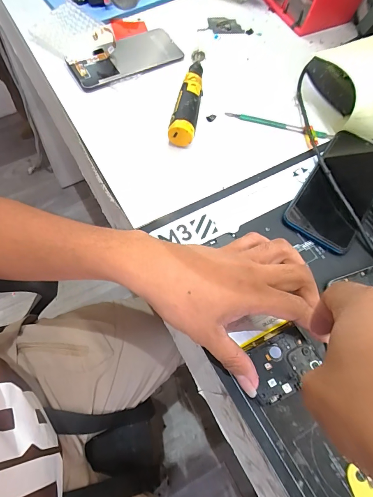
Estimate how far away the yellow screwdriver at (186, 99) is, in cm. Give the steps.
Edge pixels: (197, 50), (178, 147)
Physical size parallel to the image plane ≈ 13.0 cm
Size in the image = √((197 − 178)² + (147 − 50)²) = 99 px
Focal length ≈ 300 px
Depth = focal length × physical size / size in the image = 300 × 13.0 / 99 = 39.4 cm
